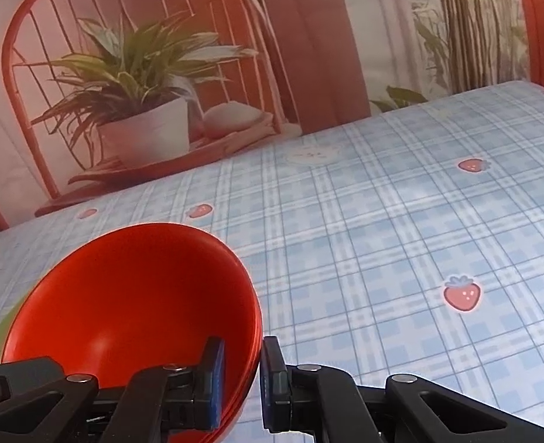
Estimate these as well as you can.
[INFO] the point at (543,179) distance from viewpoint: 12.8 inches
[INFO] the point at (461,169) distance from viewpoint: 14.7 inches
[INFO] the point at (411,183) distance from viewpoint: 14.8 inches
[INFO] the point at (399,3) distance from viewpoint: 22.0 inches
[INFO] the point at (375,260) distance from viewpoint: 12.3 inches
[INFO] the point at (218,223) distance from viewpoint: 16.4 inches
